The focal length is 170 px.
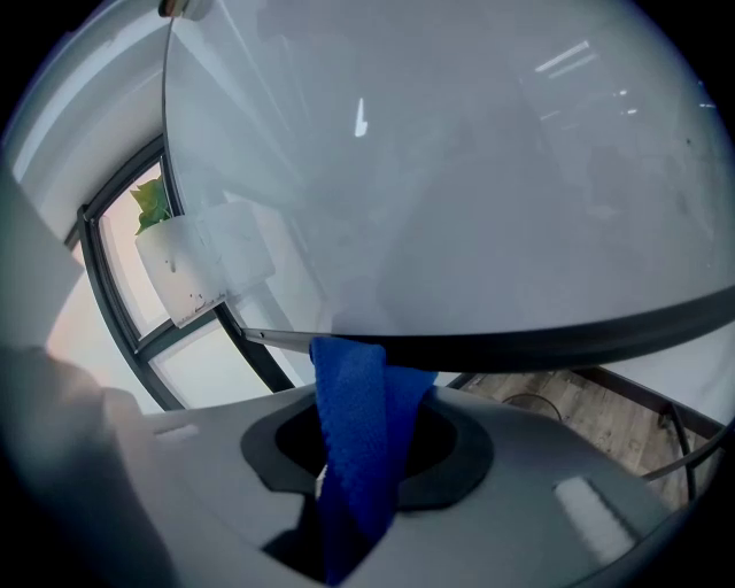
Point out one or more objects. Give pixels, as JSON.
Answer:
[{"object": "cloth", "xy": [356, 425]}, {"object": "whiteboard", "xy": [459, 172]}]

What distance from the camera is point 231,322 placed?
219 millimetres

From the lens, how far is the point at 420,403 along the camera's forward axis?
0.074 metres

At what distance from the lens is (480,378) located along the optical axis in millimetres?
785

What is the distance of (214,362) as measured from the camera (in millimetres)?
641

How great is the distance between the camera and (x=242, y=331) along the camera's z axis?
217 mm

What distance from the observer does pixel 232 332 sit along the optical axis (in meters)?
0.219

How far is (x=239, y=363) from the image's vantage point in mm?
689
